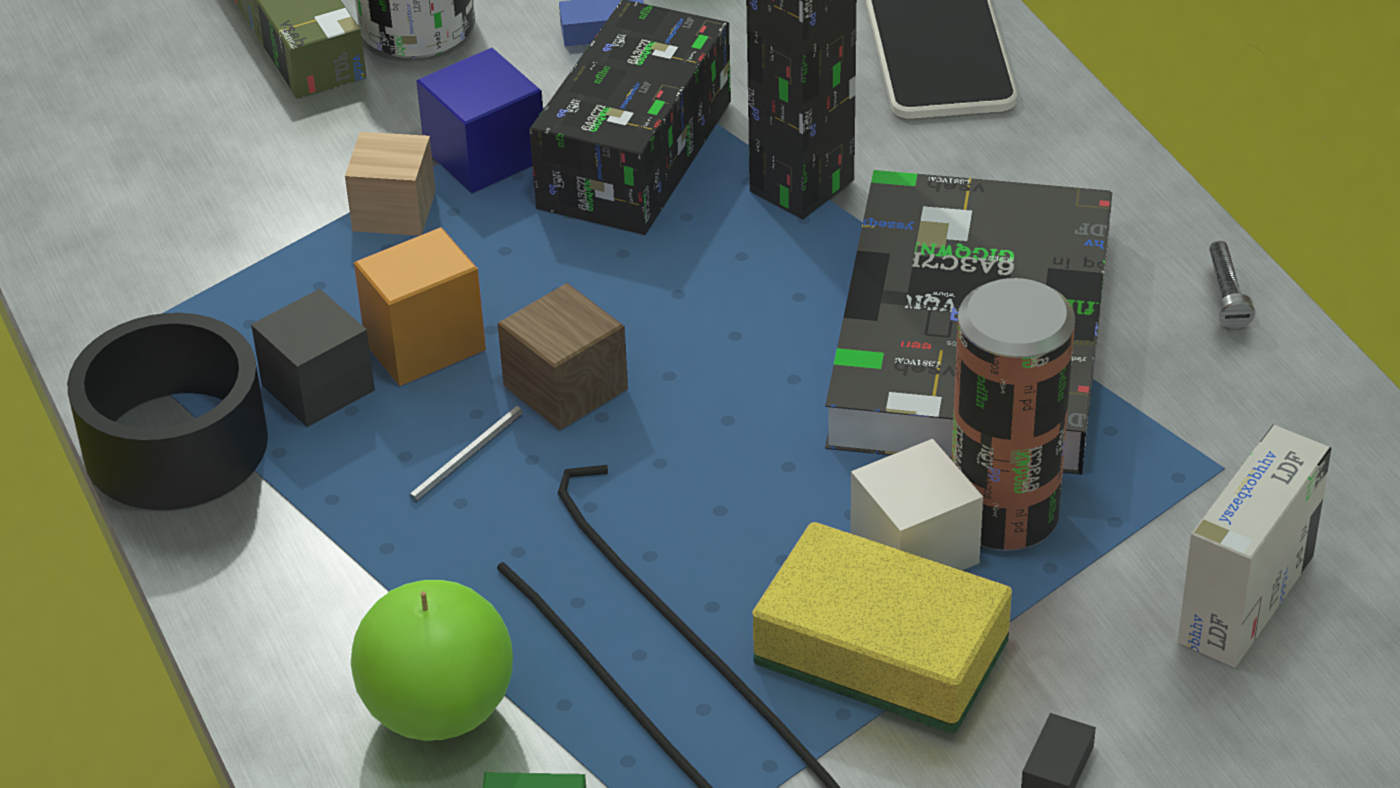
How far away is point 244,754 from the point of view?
133.8cm

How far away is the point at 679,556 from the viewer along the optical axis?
1.420 m

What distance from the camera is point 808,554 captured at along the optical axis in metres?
1.369

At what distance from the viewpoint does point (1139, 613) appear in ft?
4.550

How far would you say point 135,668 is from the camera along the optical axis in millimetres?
2226

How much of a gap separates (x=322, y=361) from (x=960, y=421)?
327 millimetres

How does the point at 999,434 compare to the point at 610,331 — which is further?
the point at 610,331

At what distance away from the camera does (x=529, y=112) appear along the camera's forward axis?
1.617m

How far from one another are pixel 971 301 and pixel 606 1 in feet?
1.517

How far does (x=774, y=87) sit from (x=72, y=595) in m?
0.950

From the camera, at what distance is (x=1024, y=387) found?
1339 mm

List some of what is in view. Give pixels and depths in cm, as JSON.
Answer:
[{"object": "can", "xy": [1013, 406], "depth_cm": 134.7}, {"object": "box", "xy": [631, 116], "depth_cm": 158.1}]

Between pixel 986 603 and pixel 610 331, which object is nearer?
pixel 986 603

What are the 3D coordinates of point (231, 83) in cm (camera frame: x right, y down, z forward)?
(-27.1, -18.0, 170.7)

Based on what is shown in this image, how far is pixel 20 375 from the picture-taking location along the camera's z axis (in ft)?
8.101

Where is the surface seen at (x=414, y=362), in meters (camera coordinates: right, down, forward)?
(-0.146, -0.016, 1.508)

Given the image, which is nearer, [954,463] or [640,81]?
[954,463]

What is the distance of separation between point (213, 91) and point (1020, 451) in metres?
0.581
